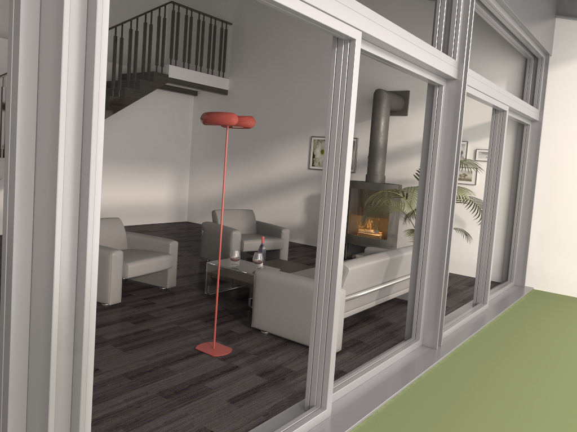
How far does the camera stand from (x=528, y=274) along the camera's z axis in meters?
6.70

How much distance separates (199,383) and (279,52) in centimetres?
710

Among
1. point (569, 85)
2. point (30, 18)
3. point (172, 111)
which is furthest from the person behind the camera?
point (172, 111)

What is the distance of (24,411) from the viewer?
5.02ft

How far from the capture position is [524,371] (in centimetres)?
383

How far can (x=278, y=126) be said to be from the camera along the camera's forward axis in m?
9.23

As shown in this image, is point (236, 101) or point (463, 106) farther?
point (236, 101)

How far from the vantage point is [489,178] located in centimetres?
539

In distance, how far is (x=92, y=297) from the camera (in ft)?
5.21

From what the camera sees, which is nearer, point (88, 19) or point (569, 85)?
point (88, 19)

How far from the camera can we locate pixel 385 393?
3.25 m

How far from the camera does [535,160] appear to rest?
6540 mm

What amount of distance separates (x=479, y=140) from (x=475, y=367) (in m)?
4.04

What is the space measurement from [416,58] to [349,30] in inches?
33.6

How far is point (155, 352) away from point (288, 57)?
21.6 feet

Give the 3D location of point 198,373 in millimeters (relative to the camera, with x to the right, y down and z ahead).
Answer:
(-613, 1202, 3384)

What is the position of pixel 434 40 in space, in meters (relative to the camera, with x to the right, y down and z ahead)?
(1.17, -1.26, 4.02)

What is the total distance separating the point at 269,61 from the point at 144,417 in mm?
7562

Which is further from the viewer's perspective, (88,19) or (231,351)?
(231,351)

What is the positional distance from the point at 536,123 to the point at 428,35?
208 cm

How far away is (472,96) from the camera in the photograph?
4.43 meters

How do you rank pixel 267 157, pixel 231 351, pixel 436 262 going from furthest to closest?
pixel 267 157, pixel 436 262, pixel 231 351

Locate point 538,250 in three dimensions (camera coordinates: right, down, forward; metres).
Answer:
(3.32, 0.72, 6.62)
